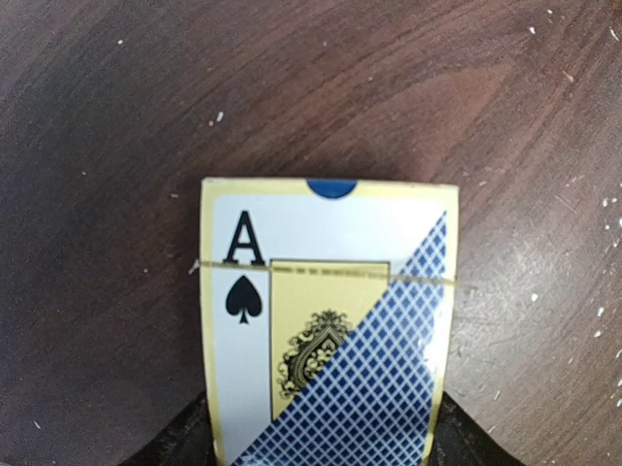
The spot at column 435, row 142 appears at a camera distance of 0.10 meters.
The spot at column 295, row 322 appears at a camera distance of 0.08 meters.
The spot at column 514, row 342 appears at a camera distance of 0.10 meters.
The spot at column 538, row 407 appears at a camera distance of 0.10 meters.
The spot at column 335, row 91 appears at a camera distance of 0.10 meters.
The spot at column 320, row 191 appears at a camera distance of 0.08 meters.
